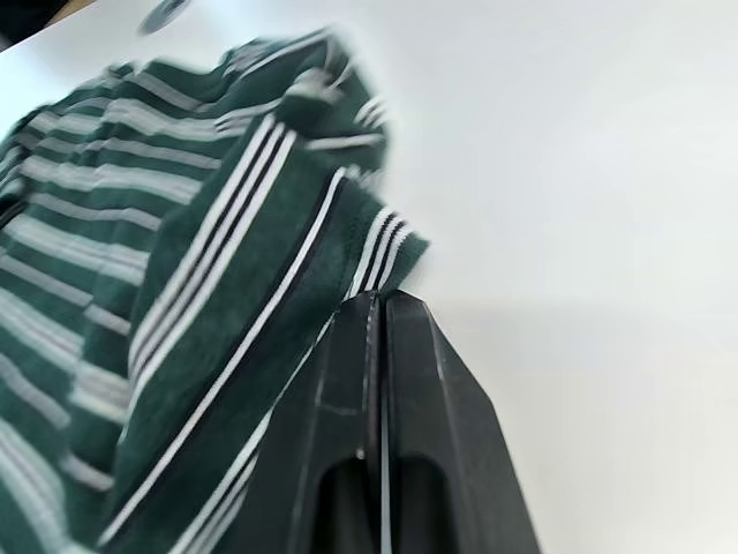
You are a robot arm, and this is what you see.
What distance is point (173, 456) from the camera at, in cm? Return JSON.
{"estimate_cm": 8.7}

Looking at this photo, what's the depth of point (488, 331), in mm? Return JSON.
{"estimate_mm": 91}

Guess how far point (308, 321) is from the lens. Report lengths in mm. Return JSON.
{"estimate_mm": 98}

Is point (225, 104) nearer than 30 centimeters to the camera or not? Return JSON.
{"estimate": true}

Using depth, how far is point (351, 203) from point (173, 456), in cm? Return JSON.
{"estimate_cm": 8.3}

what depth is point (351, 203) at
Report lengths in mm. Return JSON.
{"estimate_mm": 107}

